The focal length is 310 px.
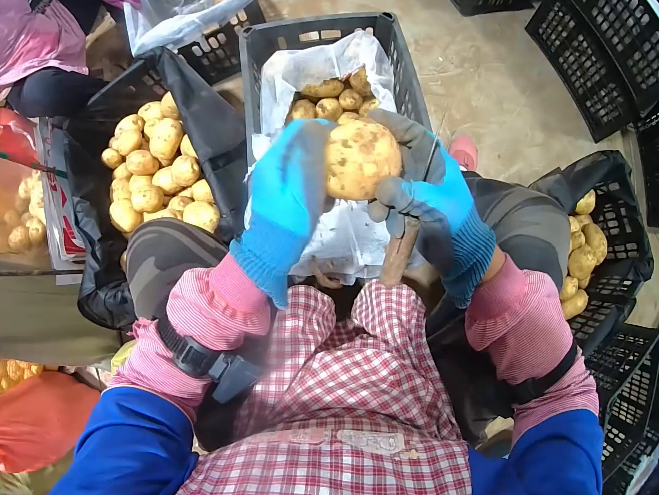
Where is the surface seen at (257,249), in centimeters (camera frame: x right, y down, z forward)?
(-6.1, 0.2, 25.5)

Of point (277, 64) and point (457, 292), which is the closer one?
point (457, 292)

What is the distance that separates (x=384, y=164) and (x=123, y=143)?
2.157 feet

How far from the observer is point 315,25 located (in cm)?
52.5

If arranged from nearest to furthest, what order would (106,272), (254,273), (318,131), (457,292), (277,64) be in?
(318,131) < (254,273) < (457,292) < (106,272) < (277,64)

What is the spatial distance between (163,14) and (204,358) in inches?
44.23

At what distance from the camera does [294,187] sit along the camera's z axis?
0.23 metres

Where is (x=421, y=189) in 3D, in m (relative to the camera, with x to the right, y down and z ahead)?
(0.076, -0.045, 0.241)

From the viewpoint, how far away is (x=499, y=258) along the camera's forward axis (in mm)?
260

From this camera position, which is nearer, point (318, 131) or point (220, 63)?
point (318, 131)

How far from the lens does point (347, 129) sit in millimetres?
224

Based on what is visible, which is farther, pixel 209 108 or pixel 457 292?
pixel 209 108

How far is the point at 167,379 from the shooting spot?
10.01 inches

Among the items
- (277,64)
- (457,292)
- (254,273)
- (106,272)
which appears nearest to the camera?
(254,273)

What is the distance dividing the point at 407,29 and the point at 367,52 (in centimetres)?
39.9

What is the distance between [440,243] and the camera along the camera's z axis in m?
0.26

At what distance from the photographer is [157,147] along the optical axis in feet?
1.88

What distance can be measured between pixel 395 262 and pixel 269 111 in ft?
1.32

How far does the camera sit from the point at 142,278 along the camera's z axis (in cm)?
31.2

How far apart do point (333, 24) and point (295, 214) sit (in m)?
0.52

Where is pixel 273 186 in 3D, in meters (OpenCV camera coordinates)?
(-0.044, -0.049, 0.238)

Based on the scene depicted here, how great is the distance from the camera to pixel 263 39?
52.3 cm

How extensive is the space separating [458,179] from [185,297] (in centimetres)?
27.1
